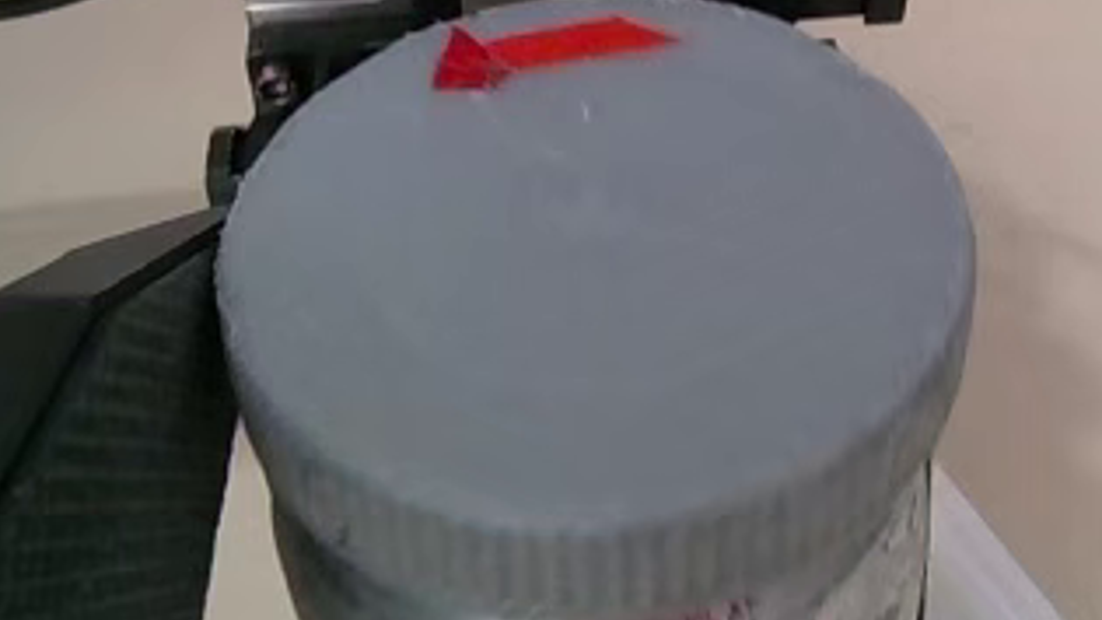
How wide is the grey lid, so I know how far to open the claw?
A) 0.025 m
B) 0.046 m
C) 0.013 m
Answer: B)
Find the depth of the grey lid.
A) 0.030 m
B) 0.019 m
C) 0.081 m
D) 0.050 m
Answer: C)
